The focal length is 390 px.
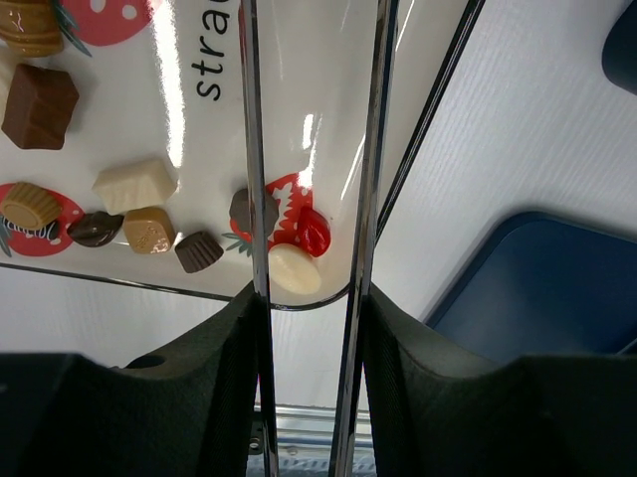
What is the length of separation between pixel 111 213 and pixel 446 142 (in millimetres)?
182

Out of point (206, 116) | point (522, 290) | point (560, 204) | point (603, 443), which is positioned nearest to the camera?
point (603, 443)

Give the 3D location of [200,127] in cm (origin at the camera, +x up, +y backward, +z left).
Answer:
(5.6, -19.4, 5.9)

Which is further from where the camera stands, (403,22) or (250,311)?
(403,22)

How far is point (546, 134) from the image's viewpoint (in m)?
0.206

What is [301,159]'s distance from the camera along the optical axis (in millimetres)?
207

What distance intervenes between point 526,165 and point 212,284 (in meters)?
0.200

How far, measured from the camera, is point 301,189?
0.218 metres

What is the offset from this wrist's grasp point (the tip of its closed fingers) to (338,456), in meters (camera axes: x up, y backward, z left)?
(-0.046, 0.034, -0.009)

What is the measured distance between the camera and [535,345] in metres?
0.321

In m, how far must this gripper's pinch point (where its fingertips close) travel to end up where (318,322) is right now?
0.149

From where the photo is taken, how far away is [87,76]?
0.177 metres

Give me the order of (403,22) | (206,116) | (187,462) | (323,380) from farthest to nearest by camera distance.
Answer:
(323,380) → (206,116) → (403,22) → (187,462)

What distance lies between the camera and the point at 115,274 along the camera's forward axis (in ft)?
0.781

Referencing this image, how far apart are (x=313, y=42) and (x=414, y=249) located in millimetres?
139

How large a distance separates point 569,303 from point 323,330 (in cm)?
18.6

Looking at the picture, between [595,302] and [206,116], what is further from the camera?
[595,302]

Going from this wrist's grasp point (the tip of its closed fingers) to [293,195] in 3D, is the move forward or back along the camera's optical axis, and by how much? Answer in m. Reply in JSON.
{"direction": "forward", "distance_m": 0.070}

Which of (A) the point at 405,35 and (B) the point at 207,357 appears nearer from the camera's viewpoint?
(B) the point at 207,357

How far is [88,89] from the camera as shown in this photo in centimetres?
18.1

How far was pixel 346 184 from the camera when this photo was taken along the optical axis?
217 millimetres

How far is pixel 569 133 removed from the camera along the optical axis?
206 mm

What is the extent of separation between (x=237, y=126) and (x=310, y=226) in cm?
6.7

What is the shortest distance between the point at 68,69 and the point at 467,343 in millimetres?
316

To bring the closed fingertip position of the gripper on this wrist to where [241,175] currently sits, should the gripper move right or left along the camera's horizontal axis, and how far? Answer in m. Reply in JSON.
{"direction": "left", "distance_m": 0.039}

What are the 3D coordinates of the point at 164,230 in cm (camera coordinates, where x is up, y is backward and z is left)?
(0.6, -22.0, 8.7)

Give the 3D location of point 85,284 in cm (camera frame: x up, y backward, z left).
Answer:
(-2.9, -25.9, 15.7)
